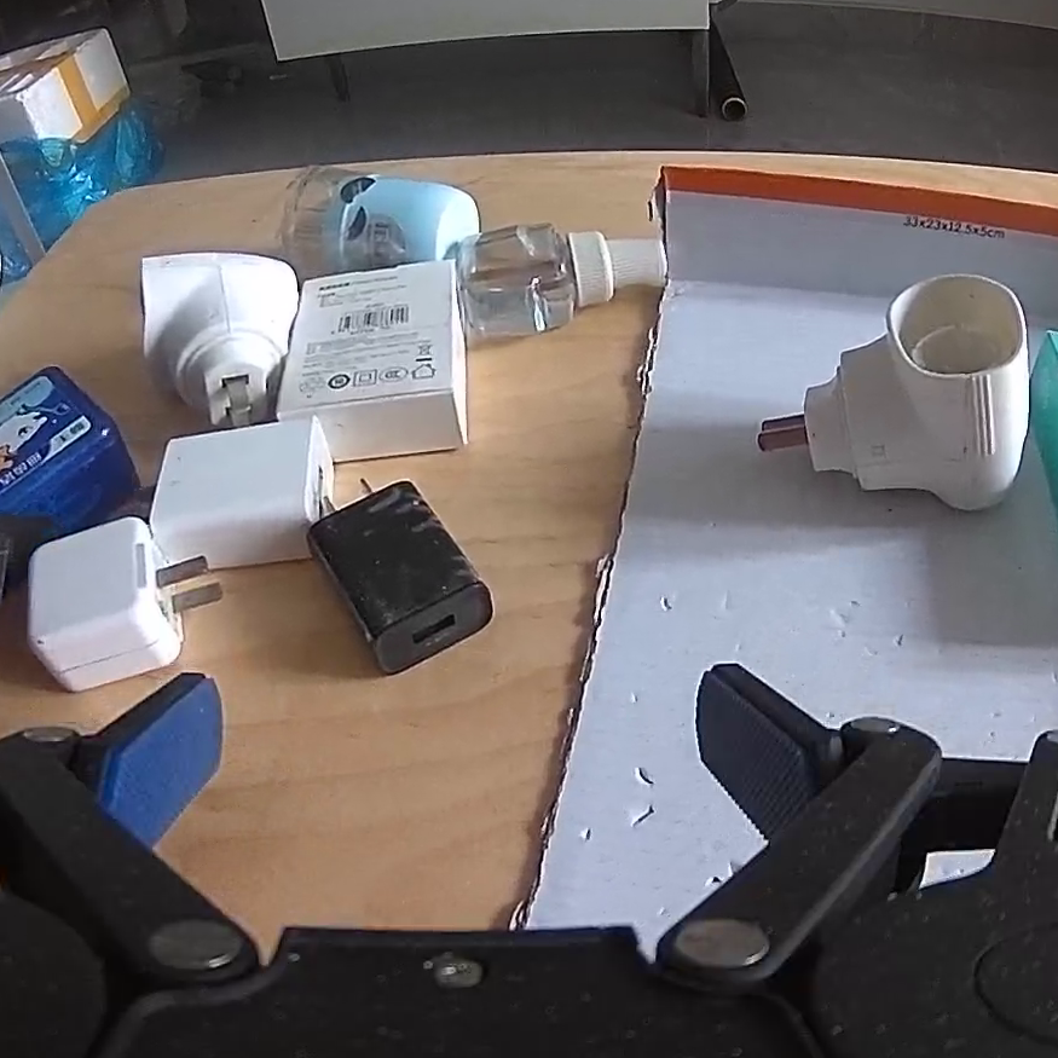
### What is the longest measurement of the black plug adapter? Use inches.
1.8 in

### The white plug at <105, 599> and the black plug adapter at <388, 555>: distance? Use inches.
3.0 in

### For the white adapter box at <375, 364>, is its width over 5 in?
nope

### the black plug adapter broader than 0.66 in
yep

